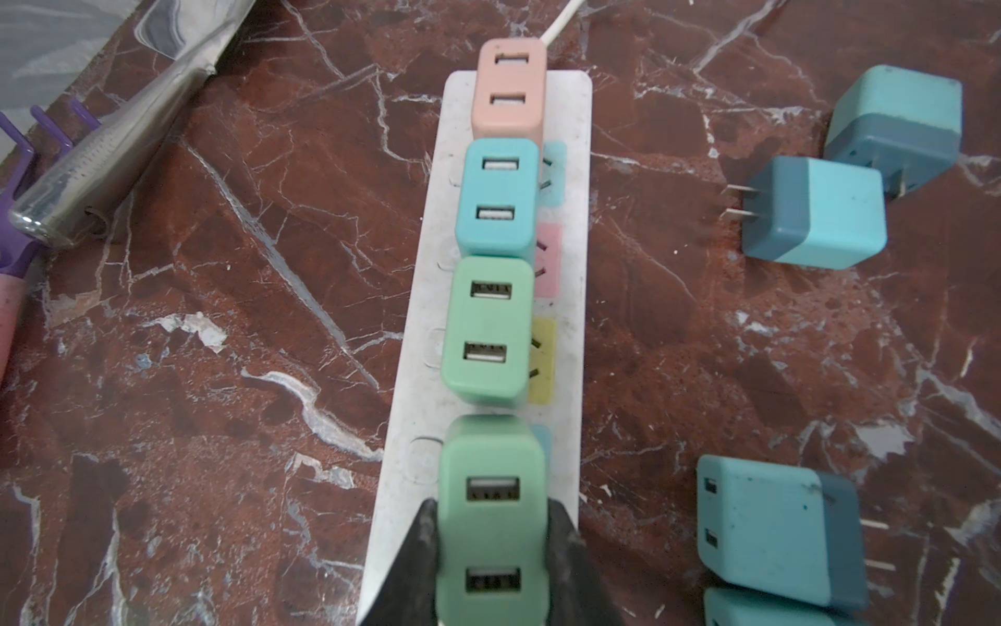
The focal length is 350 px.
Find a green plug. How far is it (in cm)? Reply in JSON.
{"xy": [491, 590], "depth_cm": 7.3}
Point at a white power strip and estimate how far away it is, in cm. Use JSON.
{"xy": [425, 409], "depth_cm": 14.4}
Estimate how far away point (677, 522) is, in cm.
15.2
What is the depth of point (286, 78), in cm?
24.6
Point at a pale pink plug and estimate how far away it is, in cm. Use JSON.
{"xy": [509, 98], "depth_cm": 12.7}
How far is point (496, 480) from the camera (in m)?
0.08
